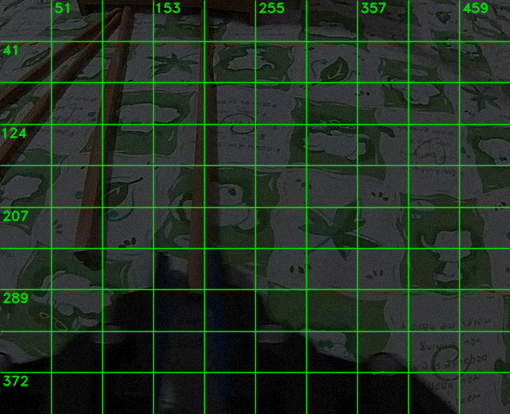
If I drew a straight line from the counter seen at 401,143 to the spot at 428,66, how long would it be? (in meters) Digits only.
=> 0.075
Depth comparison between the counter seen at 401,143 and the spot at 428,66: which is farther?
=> spot at 428,66
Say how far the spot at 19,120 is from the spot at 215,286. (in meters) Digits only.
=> 0.145
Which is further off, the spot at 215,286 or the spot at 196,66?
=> spot at 196,66
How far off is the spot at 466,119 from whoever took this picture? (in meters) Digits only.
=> 0.174
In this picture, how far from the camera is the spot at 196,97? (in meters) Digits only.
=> 0.176
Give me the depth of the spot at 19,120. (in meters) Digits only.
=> 0.165
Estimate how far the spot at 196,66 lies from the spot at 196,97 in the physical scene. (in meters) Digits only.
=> 0.027
